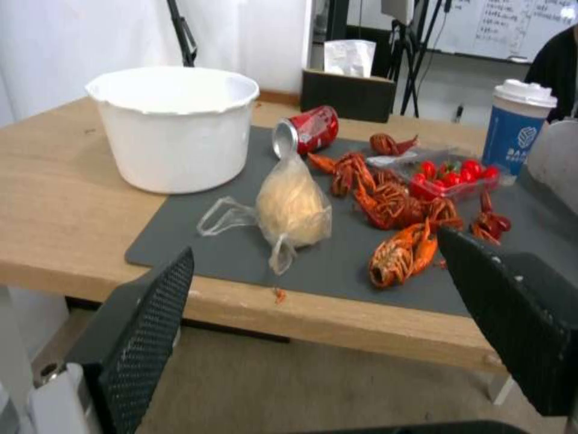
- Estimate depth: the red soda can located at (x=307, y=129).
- approx. 19.6 inches
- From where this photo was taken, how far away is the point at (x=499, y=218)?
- approx. 14.5 inches
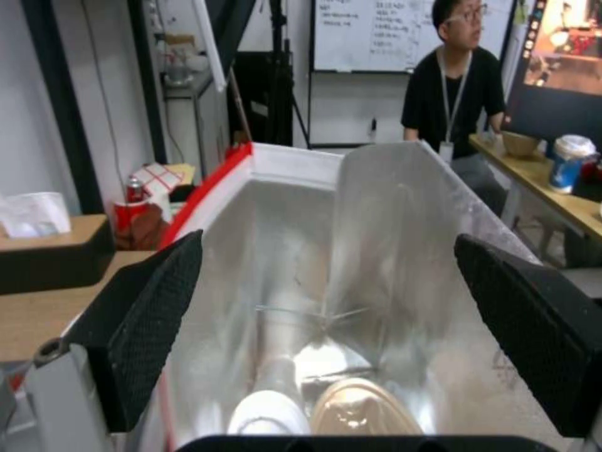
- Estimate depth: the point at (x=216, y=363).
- approx. 11.9 inches
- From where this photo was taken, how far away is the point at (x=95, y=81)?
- approx. 36.4 inches
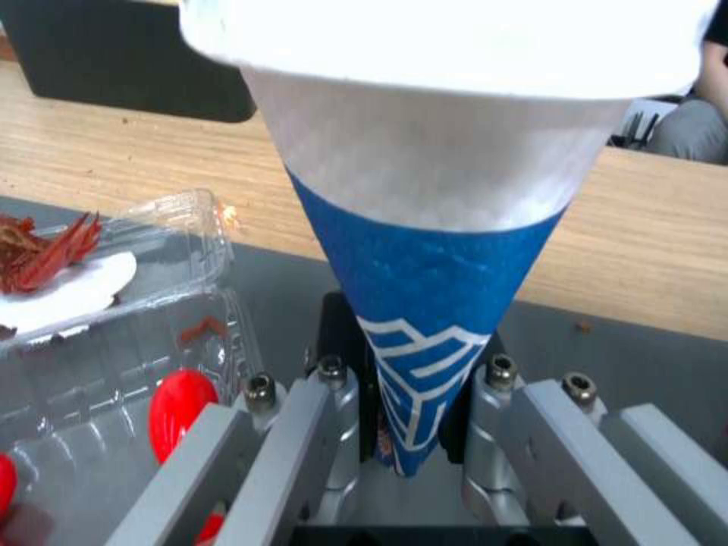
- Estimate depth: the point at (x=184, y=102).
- approx. 13.7 inches
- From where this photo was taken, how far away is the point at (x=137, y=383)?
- approx. 6.4 inches
